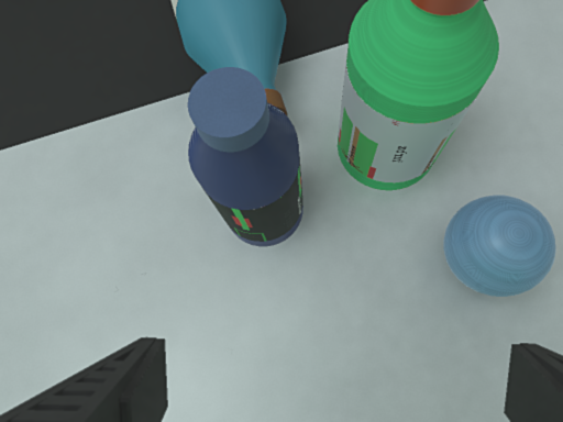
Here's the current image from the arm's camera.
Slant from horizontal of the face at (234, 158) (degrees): 65
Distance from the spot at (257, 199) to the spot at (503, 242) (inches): 5
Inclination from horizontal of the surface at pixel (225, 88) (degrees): 0
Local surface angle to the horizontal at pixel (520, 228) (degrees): 7
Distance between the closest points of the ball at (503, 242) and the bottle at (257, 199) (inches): 3
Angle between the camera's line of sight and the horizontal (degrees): 73
